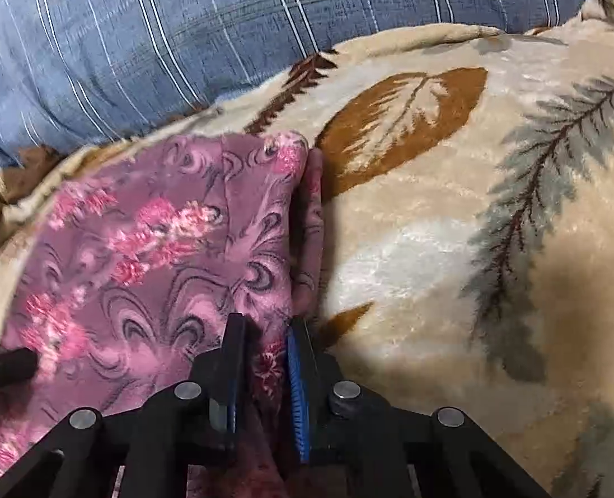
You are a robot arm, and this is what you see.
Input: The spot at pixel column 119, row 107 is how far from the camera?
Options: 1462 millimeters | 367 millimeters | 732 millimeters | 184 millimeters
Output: 367 millimeters
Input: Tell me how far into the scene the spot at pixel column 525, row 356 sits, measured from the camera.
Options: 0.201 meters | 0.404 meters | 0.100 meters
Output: 0.100 meters
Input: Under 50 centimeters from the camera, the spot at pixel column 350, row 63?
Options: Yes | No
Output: Yes
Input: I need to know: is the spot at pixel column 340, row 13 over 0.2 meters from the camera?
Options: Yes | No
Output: Yes
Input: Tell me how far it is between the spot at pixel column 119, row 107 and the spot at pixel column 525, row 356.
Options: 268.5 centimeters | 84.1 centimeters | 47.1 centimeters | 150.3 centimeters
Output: 47.1 centimeters
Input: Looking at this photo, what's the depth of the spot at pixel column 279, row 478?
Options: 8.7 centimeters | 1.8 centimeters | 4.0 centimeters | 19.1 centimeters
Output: 8.7 centimeters
